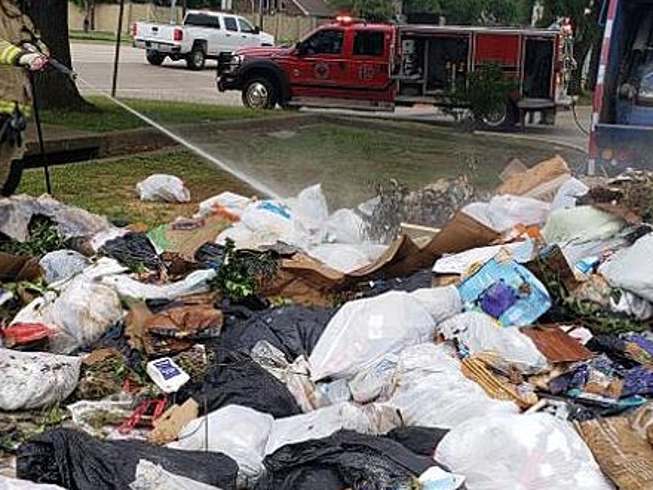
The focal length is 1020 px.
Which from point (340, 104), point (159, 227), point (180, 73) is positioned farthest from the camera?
point (180, 73)

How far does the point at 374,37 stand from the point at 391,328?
13900 mm

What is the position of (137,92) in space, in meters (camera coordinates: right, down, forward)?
(-3.55, -2.86, 19.20)

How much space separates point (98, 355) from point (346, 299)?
133cm

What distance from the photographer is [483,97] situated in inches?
670

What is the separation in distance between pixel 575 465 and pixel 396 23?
16.0m

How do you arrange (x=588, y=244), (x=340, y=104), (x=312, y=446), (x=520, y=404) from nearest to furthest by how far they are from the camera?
(x=312, y=446) → (x=520, y=404) → (x=588, y=244) → (x=340, y=104)

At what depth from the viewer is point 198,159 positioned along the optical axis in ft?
36.2

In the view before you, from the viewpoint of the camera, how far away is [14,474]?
3.37 meters

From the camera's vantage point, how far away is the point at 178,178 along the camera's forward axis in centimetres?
915

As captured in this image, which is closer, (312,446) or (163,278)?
(312,446)

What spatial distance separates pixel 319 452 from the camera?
3.24 m

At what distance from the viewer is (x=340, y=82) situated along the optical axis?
18013mm

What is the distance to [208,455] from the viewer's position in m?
3.46

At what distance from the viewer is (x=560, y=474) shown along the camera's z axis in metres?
3.32

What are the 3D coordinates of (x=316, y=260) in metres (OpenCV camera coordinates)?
(-0.05, 0.08, 5.44)

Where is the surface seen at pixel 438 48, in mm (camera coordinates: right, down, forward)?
(1999, -3505, 17928)

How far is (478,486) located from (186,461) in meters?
0.96

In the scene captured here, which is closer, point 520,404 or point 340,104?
point 520,404

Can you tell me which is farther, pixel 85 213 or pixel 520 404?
pixel 85 213

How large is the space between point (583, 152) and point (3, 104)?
28.6ft

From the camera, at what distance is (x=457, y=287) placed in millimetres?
4967

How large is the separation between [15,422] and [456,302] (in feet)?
6.57
